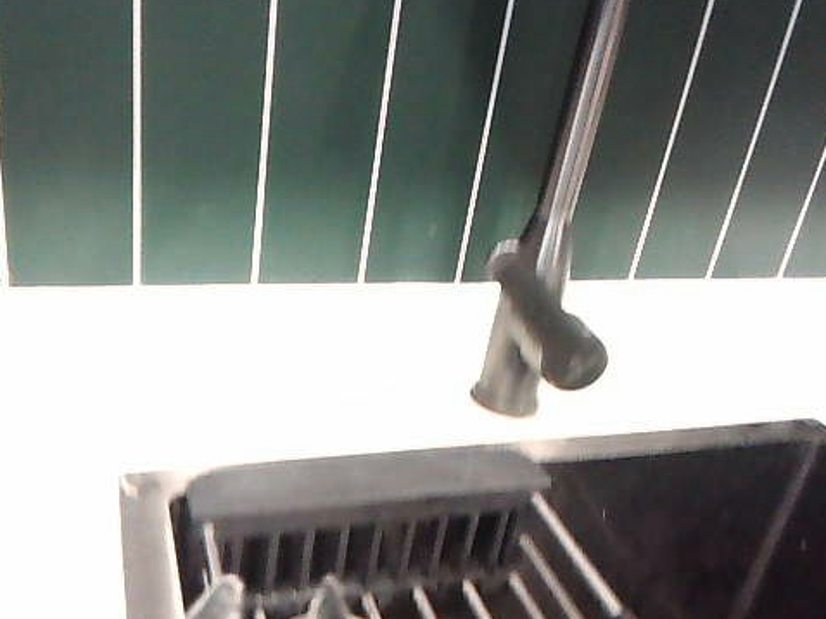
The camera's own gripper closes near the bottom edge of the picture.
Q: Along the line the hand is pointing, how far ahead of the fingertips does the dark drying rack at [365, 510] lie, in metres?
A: 0.255
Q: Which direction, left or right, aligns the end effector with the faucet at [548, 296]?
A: right
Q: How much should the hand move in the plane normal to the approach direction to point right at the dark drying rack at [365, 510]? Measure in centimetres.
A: right 1.2 / down 23.2
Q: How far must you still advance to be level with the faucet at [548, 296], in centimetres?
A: 32.4
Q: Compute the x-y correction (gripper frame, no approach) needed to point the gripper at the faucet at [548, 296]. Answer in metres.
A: right 0.115 / down 0.135
